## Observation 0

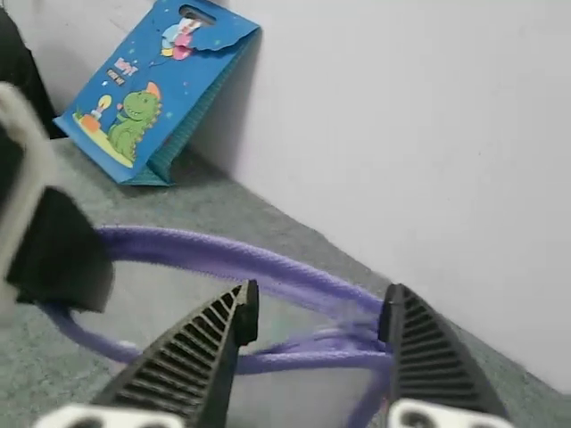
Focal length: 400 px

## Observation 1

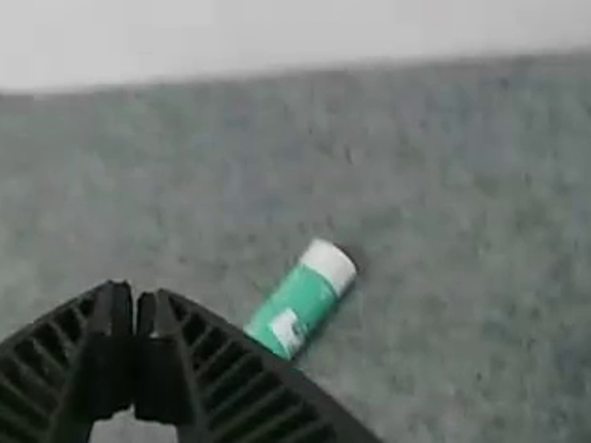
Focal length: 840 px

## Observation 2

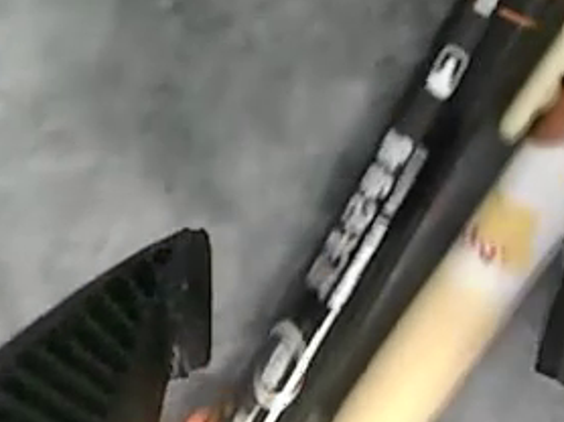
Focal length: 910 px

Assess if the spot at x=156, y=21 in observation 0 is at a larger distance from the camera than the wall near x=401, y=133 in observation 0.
Yes

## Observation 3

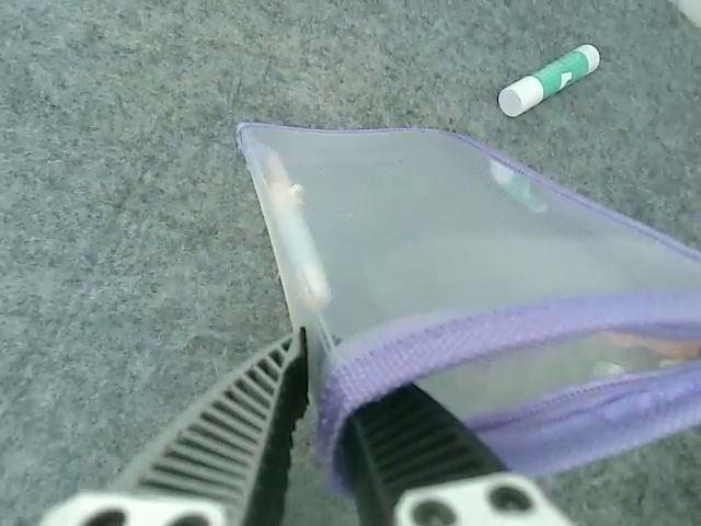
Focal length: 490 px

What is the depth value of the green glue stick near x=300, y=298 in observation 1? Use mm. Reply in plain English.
About 322 mm from the camera.

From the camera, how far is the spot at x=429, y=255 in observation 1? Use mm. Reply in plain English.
Approximately 331 mm.

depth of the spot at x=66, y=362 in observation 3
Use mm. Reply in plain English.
Roughly 241 mm.

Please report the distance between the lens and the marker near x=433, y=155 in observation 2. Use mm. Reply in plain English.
It's 121 mm away.

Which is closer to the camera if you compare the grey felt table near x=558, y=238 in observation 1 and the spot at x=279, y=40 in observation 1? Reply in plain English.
Closer: the grey felt table near x=558, y=238 in observation 1

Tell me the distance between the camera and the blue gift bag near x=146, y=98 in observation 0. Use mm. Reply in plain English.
Close to 527 mm.

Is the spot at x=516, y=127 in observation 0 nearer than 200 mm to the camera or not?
No

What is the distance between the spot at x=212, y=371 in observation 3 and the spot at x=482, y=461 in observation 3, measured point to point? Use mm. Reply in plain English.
201 mm or so.

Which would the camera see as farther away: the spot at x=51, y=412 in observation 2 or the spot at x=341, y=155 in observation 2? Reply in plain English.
It would be the spot at x=341, y=155 in observation 2.

